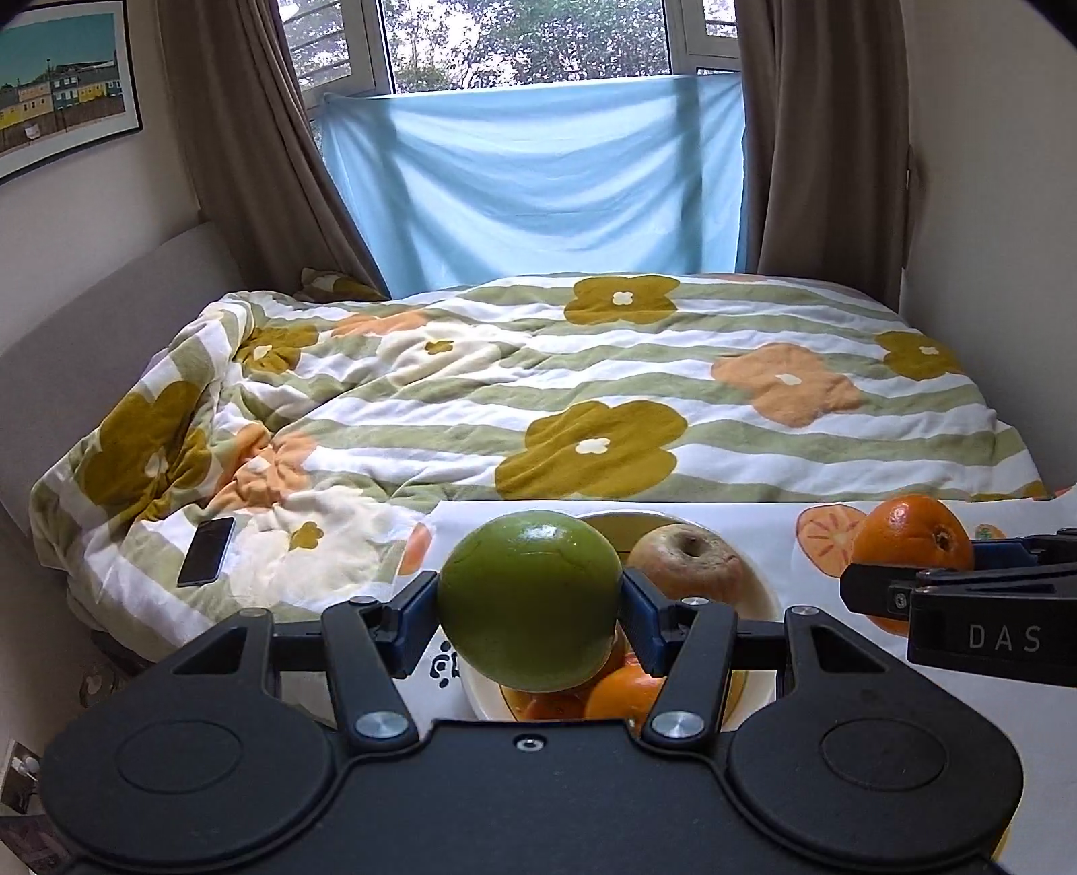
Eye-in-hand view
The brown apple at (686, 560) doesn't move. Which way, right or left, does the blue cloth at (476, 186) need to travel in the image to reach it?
right
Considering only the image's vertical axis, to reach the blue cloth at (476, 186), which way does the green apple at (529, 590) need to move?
up
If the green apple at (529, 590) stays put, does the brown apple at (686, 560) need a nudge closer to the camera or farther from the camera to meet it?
closer
